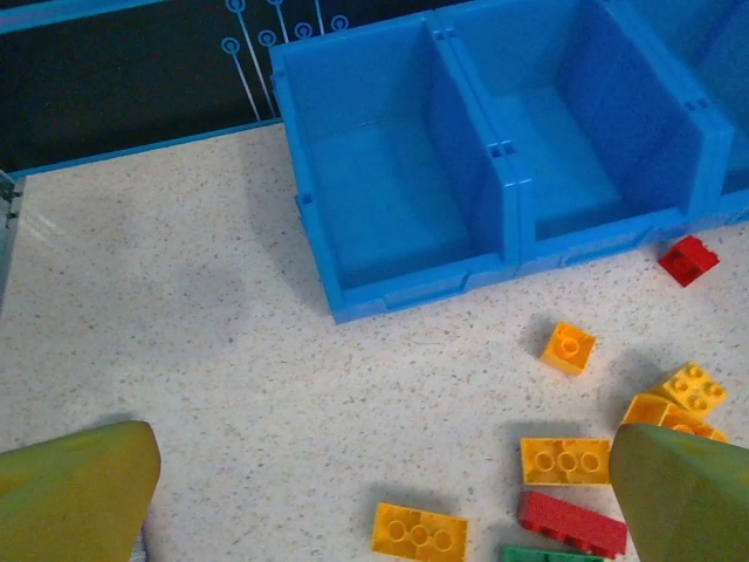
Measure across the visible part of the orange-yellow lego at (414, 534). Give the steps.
Actual size: about 6.3 cm
Endpoints: (374, 527), (466, 544)
Apparent size = sqrt((466 - 374)^2 + (544 - 527)^2) = 94 px
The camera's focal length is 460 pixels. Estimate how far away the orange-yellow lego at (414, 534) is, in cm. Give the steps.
Distance from the camera = focal length * actual size / apparent size = 460 * 6.3 / 94 = 30.8 cm
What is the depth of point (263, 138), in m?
0.505
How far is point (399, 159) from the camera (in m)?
0.474
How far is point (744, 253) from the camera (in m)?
0.404
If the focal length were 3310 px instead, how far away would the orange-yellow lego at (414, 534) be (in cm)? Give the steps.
Distance from the camera = focal length * actual size / apparent size = 3310 * 6.3 / 94 = 221.8 cm
